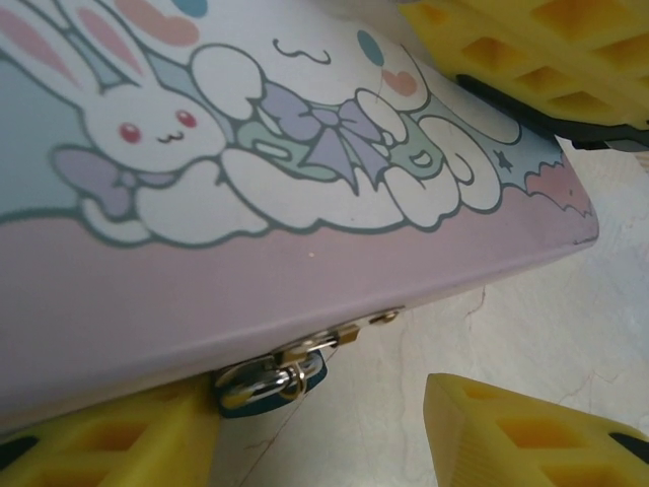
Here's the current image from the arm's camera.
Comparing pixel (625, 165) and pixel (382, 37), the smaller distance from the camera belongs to pixel (382, 37).
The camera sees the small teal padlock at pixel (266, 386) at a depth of 78 millimetres.
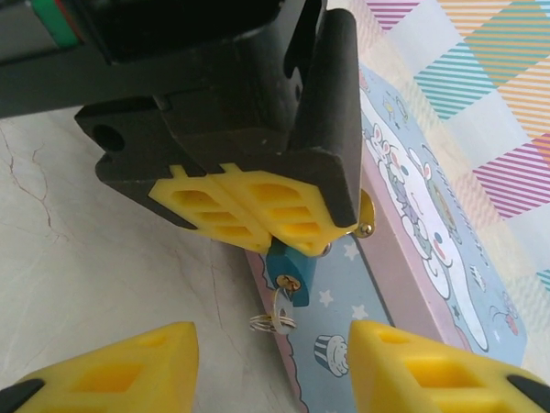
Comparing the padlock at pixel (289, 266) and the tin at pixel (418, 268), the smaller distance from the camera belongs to the padlock.
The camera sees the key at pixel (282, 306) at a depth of 121 millimetres.
